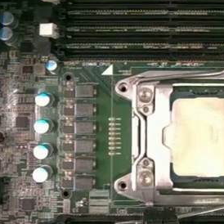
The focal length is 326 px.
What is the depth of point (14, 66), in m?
0.189
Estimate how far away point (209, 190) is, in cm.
17.6
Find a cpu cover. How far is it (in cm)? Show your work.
Position in the image: (150, 135)
Opposite edges: (200, 71), (205, 204)
Apparent span = √((205 − 200)² + (204 − 71)²) = 133 px
True span ≈ 7.5 cm
Distance from the camera = focal length × true span ÷ apparent span = 326 × 7.5 ÷ 133 = 18.4 cm
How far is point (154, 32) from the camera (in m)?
0.188
